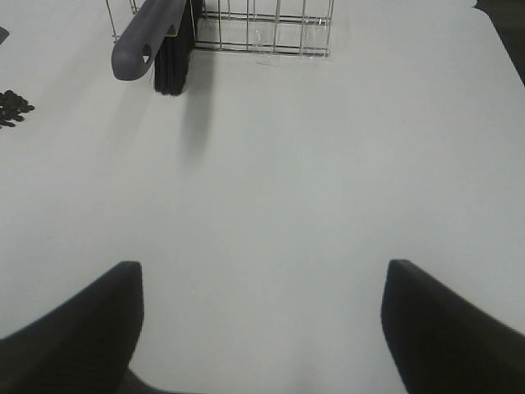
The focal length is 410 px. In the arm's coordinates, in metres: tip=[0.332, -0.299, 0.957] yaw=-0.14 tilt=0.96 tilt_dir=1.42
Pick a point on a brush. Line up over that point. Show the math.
Brush: pixel (152, 41)
Going straight down, the gripper lands: below the image
Gap right in the image: about -0.091 m
Gap up in the image: about 0.266 m
Image right, in the arm's axes = (cos(yaw), sin(yaw)) = (cos(-0.14), sin(-0.14)) = (0.990, -0.140)
Image up, in the arm's axes = (-sin(yaw), cos(yaw)) = (0.140, 0.990)
Move = gap right * image right + gap up * image up = -0.091 * (0.990, -0.140) + 0.266 * (0.140, 0.990) = (-0.053, 0.276) m
New position = tip + move = (0.332, -0.299) + (-0.053, 0.276) = (0.279, -0.023) m
Length of the move = sqrt((-0.053)^2 + 0.276^2) = 0.281 m
Lined up already (within 0.02 m)? 0.281 >= 0.02, so no
